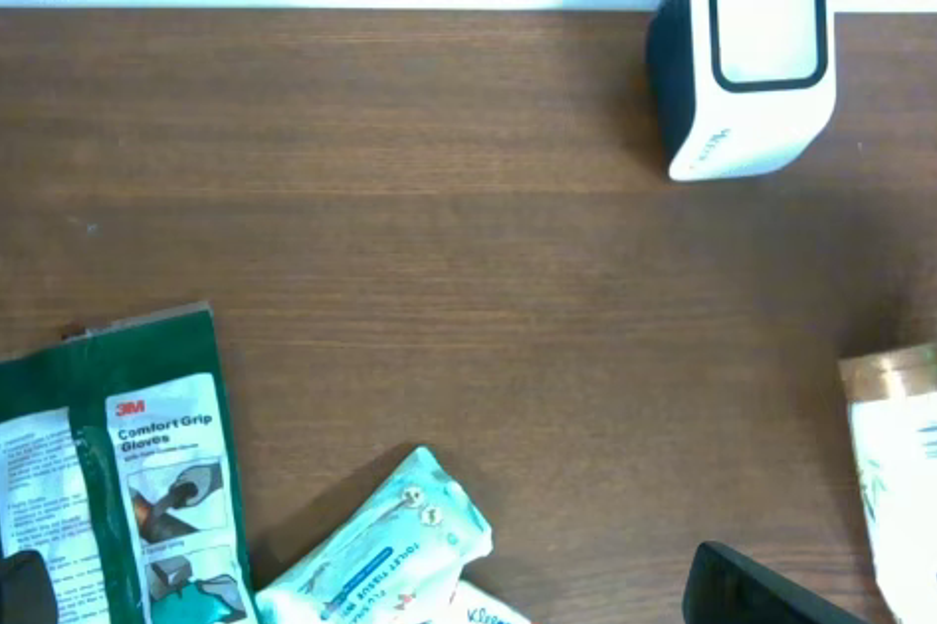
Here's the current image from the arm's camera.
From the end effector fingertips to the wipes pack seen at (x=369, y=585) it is nine inches.
